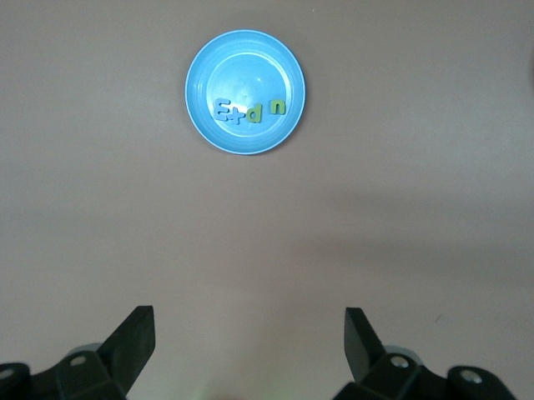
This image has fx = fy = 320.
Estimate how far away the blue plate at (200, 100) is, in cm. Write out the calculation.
Physical size ≈ 19.9 cm
Edge pixels: (245, 30), (245, 154)
Apparent size = 154 − 30 = 124 px
Depth = focal length × physical size / apparent size = 320 × 19.9 / 124 = 51.4 cm
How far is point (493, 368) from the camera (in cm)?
62.5
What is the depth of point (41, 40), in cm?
55.4
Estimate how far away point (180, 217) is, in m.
0.598
